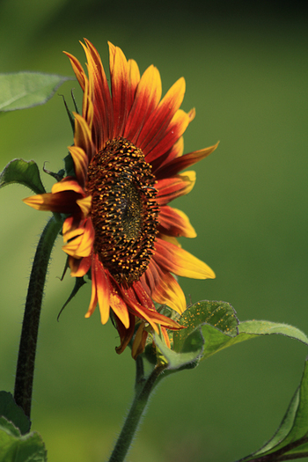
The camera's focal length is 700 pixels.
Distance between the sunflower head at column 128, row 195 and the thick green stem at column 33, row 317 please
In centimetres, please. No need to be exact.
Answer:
7 centimeters
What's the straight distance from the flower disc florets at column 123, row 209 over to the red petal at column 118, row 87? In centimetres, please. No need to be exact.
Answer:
5 centimeters
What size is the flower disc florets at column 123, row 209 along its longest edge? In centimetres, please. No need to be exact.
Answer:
6 centimeters
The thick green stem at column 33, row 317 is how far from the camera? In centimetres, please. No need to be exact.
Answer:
27 centimeters
